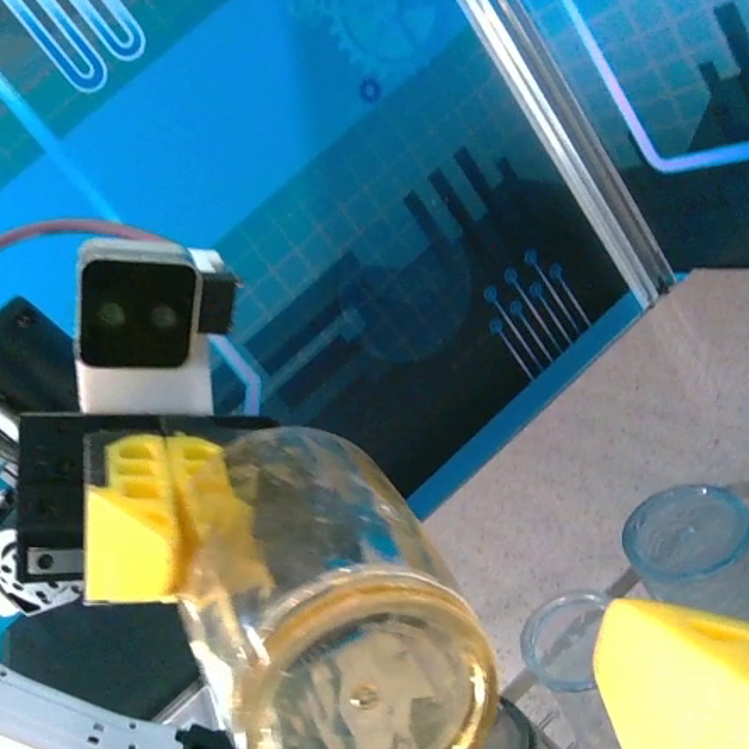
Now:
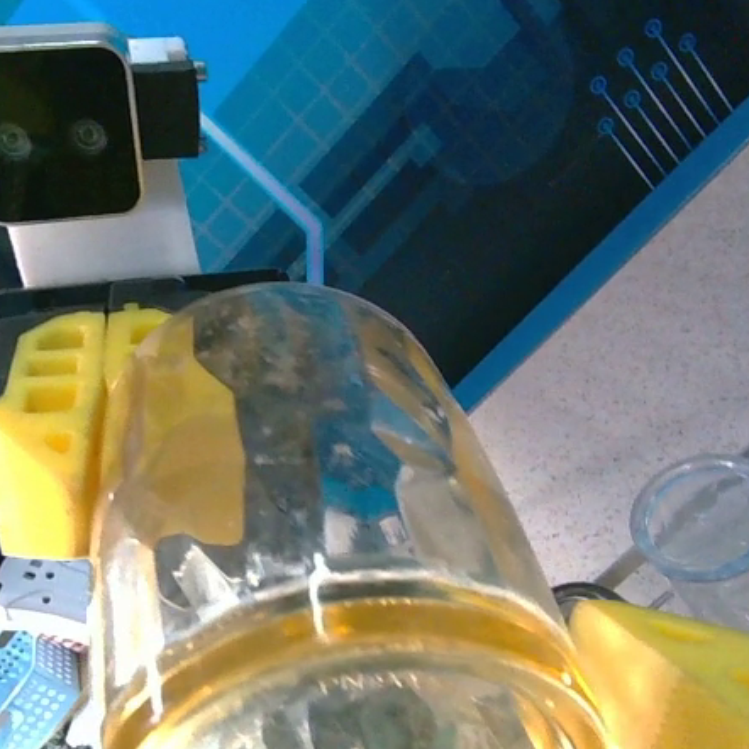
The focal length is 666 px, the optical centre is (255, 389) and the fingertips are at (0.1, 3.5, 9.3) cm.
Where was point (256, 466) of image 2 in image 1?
[319, 523]
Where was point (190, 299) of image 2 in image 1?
[231, 433]
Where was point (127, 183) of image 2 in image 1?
[180, 349]
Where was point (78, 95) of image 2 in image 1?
[162, 291]
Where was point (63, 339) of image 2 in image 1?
[137, 452]
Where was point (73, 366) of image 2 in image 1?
[150, 470]
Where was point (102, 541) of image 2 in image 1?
[208, 574]
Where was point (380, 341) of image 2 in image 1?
[367, 467]
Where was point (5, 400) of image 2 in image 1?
[112, 488]
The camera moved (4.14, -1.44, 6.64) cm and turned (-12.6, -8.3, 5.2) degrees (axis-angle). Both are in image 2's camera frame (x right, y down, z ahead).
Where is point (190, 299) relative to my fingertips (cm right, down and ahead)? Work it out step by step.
Same point in image 1: (231, 433)
Lens distortion: small
With the camera's turn undone = (231, 433) rotated by (12.6, 8.3, -5.2) degrees = (326, 283)
Disparity in x = 326 - 190 = 136 px
Pixels from centre = 326 - 255 = 71 px
Depth = (focal length × move right - pixels from centre × move ahead) / disparity = (666 × 4.14 - 71 × 6.64) / 136 = (2757.24 - 471.44) / 136 = 2285.8 / 136 = 16.8 cm
Right of the camera = (x - centre x) × depth / focal length = (190 - 255) × 16.8 / 666 = -1.6 cm
Down from the camera = (y - centre y) × depth / focal length = (299 - 389) × 16.8 / 666 = -2.3 cm
Offset = (right, down, depth) - fingertips = (-1.6, -2.3, 16.8) - (0.1, 3.5, 9.3) = (-1.7, -5.8, 7.5) cm
Would closing now pinch that exact spot? no
